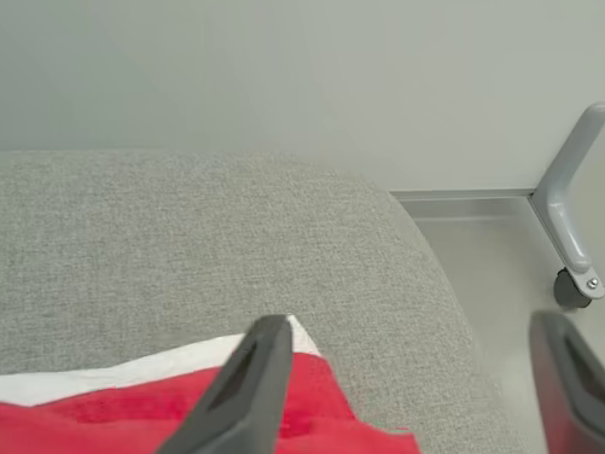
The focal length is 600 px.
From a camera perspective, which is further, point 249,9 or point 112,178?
point 249,9

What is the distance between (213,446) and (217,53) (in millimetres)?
589

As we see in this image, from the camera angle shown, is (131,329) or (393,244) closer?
(131,329)

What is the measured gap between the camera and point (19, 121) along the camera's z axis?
2.059 ft

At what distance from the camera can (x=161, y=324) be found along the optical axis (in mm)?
282

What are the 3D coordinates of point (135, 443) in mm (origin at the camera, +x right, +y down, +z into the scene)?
(-57, 74, 207)

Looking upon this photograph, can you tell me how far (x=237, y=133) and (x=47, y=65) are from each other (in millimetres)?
196

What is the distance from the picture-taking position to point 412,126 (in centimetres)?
76.0

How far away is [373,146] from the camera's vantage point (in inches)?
30.30

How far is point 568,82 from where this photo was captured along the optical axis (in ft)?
2.50

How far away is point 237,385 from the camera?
9.0 centimetres

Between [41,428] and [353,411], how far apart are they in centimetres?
12.8

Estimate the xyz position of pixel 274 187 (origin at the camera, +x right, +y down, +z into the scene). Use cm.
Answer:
(-1.6, -2.4, 37.6)

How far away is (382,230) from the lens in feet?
1.23

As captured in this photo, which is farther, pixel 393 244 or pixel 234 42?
pixel 234 42

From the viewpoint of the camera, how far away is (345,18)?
0.63 meters

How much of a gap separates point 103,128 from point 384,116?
12.50 inches
